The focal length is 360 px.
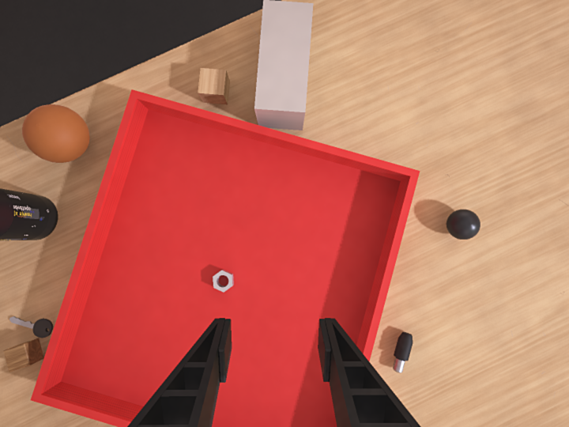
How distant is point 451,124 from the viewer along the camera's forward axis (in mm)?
387

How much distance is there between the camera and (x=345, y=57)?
39.3 centimetres

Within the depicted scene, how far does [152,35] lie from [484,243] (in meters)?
1.194

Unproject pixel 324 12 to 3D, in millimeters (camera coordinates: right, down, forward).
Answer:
(44, -221, 396)

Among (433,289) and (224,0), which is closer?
(433,289)

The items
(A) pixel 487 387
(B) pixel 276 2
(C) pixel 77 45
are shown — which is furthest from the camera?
(C) pixel 77 45

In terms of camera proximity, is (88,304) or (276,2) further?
(88,304)

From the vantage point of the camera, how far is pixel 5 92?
3.821ft

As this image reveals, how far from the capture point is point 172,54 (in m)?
0.393

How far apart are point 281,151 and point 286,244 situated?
99mm

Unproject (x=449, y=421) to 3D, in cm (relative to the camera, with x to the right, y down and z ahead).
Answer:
(16.8, 21.2, 36.6)

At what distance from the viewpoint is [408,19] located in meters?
0.396

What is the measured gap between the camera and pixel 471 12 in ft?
1.300

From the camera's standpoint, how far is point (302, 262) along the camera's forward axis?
0.375 m

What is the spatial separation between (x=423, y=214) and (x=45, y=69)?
130.1 centimetres

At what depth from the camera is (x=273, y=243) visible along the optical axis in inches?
14.80

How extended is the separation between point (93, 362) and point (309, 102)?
352mm
